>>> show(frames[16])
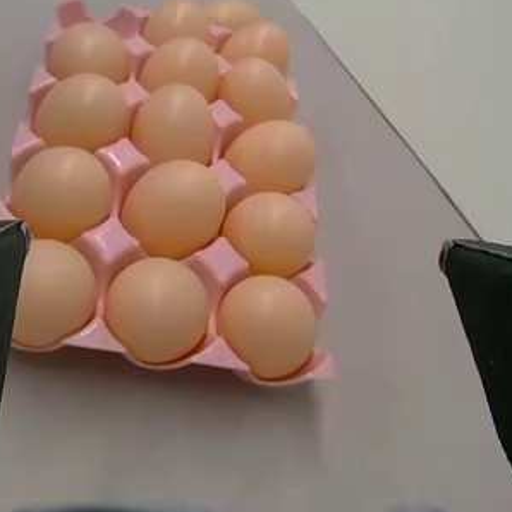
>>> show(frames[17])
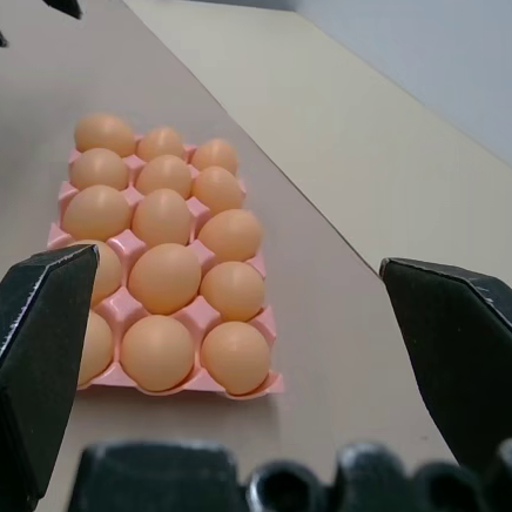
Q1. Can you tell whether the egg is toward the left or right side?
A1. Left

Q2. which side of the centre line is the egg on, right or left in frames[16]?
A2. Left

